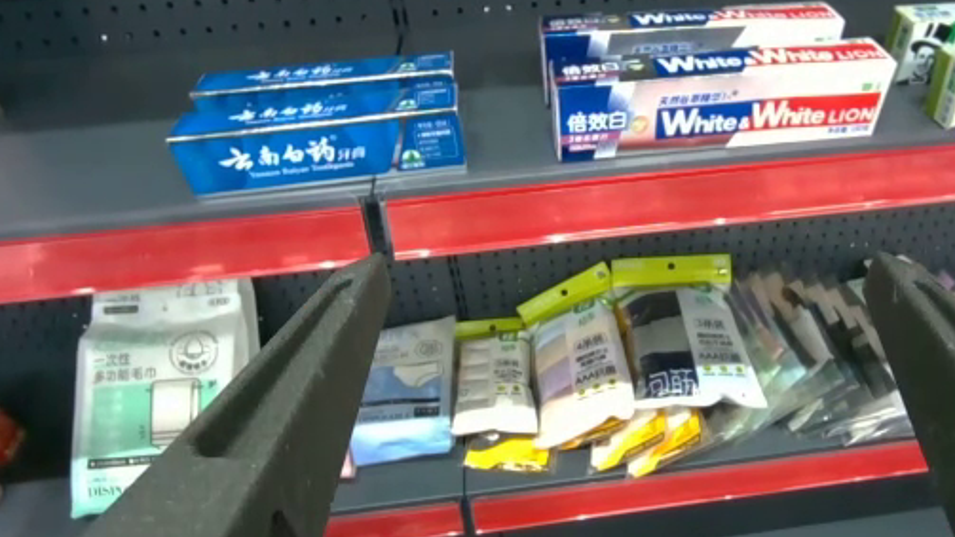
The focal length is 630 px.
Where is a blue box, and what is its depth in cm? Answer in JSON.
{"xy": [338, 139], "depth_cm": 40.2}
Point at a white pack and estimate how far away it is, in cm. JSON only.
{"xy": [169, 344], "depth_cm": 71.2}
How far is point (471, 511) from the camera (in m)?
0.704
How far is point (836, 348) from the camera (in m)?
0.756
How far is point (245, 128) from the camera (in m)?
0.393
